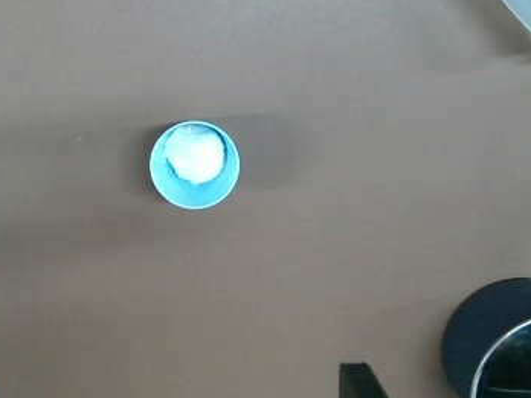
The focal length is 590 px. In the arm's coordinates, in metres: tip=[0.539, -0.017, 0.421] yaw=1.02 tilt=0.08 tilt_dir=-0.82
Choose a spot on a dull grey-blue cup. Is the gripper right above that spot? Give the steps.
Dull grey-blue cup: at (193, 166)
Where the gripper would land: (200, 136)
Gap right in the picture ≈ -0.007 m
Gap up in the picture ≈ -0.028 m
Picture right, in the arm's axes = (cos(yaw), sin(yaw)) = (cos(1.02), sin(1.02)) = (0.523, 0.852)
Picture up, in the arm's axes = (-sin(yaw), cos(yaw)) = (-0.852, 0.523)
Move = gap right × picture right + gap up × picture up = -0.007 × (0.523, 0.852) + (-0.028) × (-0.852, 0.523) = (0.020, -0.021) m
New position = tip + move = (0.539, -0.017) + (0.020, -0.021) = (0.559, -0.038) m
Length of the move = √(0.020² + (-0.021)²) = 0.029 m
Lined up (within 0.02 m)? 0.029 ≥ 0.02, so no
